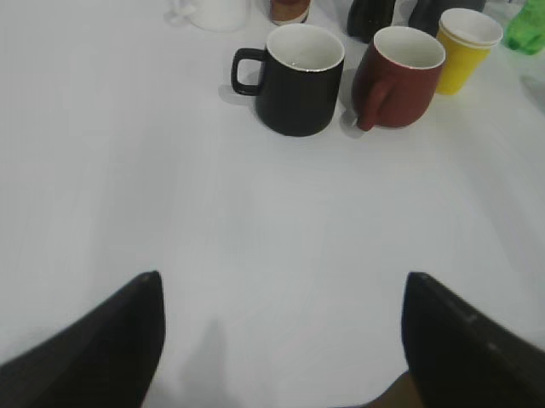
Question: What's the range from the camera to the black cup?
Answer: about 39.5 centimeters

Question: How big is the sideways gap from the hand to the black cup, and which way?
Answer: 1.9 centimeters to the right

